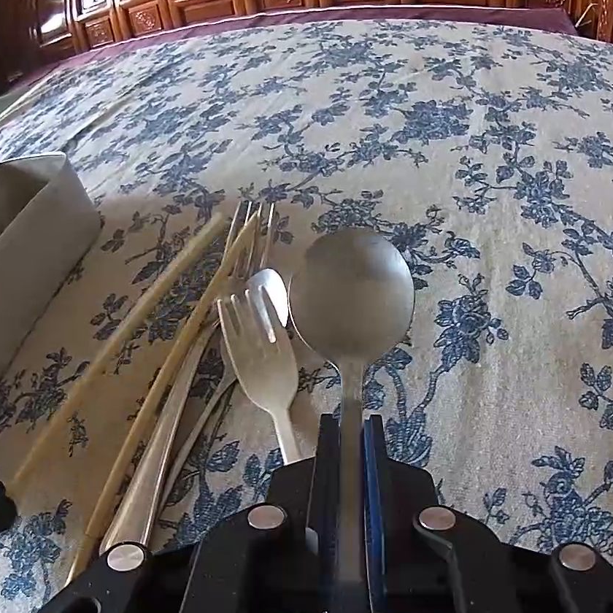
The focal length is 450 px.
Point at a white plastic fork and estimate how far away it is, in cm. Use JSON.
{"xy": [257, 342], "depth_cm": 17.3}
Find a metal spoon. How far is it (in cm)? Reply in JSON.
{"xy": [350, 296], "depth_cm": 14.9}
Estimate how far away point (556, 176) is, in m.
0.239
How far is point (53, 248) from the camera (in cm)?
21.5
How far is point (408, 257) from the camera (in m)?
0.208
